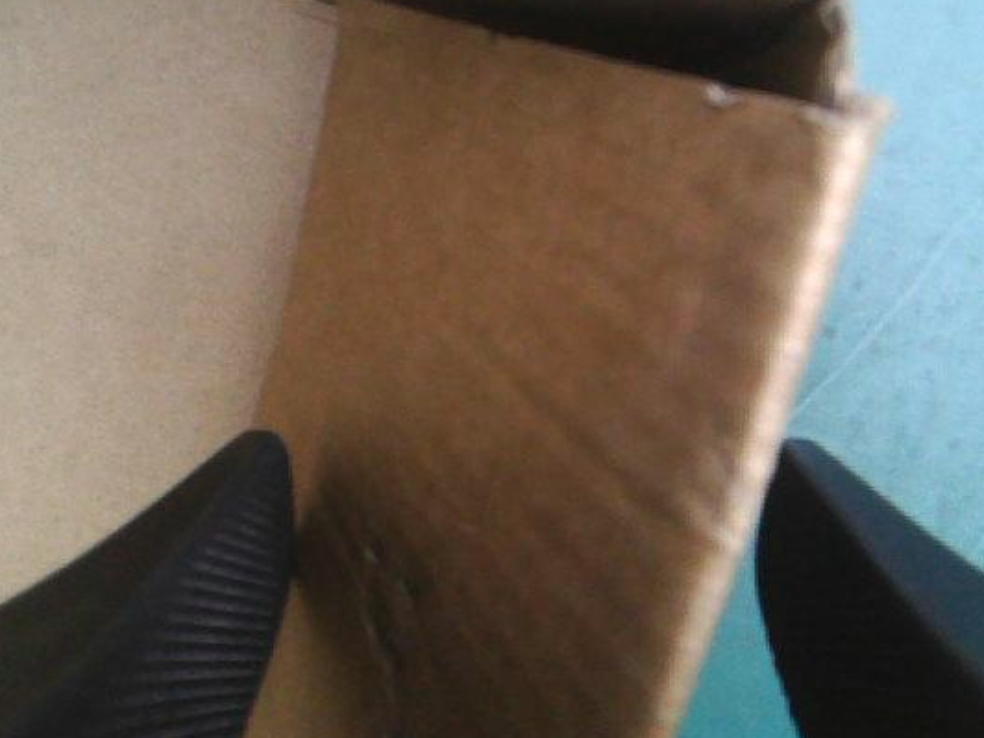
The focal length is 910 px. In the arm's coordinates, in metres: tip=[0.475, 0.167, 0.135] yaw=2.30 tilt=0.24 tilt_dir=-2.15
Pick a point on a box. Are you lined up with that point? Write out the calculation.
Box: pixel (550, 256)
Spot straight below the gripper: (526, 500)
Offset right in the picture ≈ 0.003 m
Offset up in the picture ≈ 0.038 m
Picture right, in the arm's axes = (cos(yaw), sin(yaw)) = (cos(2.30), sin(2.30)) = (-0.666, 0.746)
Picture up, in the arm's axes = (-sin(yaw), cos(yaw)) = (-0.746, -0.666)
Move = offset right · picture right + offset up · picture up = 0.003 · (-0.666, 0.746) + 0.038 · (-0.746, -0.666) = (-0.030, -0.023) m
Goal = tip + move = (0.475, 0.167) + (-0.030, -0.023) = (0.445, 0.144) m
Distance to move = √((-0.030)² + (-0.023)²) = 0.038 m
Lined up (within 0.02 m)? 0.038 ≥ 0.02, so no
